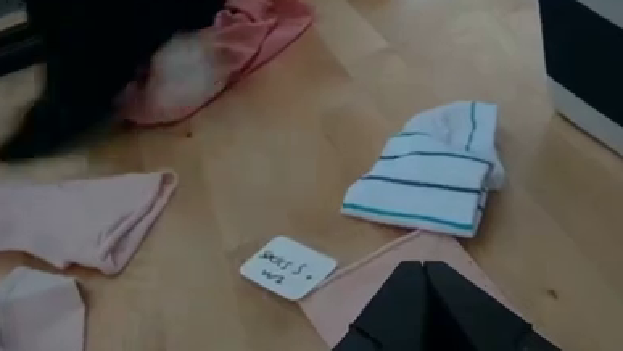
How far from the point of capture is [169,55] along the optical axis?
0.428 metres

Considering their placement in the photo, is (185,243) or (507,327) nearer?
(507,327)

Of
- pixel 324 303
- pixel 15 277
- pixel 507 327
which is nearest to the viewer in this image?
pixel 507 327

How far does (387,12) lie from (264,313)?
31.8cm

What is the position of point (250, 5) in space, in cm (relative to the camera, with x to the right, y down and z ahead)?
(-5.1, -14.7, 46.4)

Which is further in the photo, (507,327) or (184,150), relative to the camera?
(184,150)

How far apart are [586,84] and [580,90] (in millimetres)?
10

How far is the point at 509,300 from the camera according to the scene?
0.796ft

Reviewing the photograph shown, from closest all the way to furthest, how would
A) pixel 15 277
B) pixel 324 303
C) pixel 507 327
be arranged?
pixel 507 327, pixel 324 303, pixel 15 277

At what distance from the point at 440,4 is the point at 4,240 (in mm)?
393

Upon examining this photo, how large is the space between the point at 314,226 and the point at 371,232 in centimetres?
3.6

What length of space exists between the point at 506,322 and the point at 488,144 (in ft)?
0.813

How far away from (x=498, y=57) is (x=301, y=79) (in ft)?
0.516

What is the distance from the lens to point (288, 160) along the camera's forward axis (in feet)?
1.198

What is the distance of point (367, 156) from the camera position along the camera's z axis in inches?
13.59

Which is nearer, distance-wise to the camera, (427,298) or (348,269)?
(427,298)

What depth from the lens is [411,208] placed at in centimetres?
28.4

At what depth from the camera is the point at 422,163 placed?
297 millimetres

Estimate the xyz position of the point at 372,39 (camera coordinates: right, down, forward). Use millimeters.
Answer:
(54, -118, 453)

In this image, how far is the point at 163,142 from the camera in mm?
420

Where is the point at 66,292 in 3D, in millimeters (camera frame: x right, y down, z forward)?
(-142, 69, 319)

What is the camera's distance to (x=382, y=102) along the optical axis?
38.5 centimetres

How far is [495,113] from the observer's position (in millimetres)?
315
